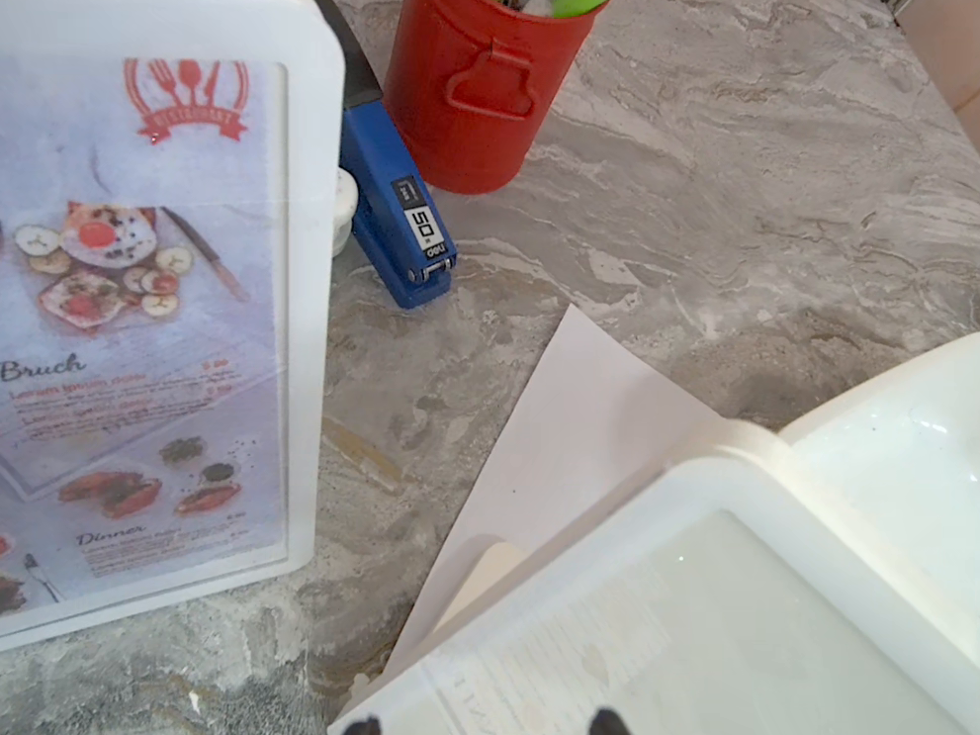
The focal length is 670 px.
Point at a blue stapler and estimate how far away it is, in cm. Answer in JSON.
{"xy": [398, 229], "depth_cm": 31.3}
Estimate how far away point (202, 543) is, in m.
0.230
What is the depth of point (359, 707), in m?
0.221
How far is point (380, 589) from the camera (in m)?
0.283
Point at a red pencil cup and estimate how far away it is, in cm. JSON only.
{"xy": [477, 68], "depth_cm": 29.9}
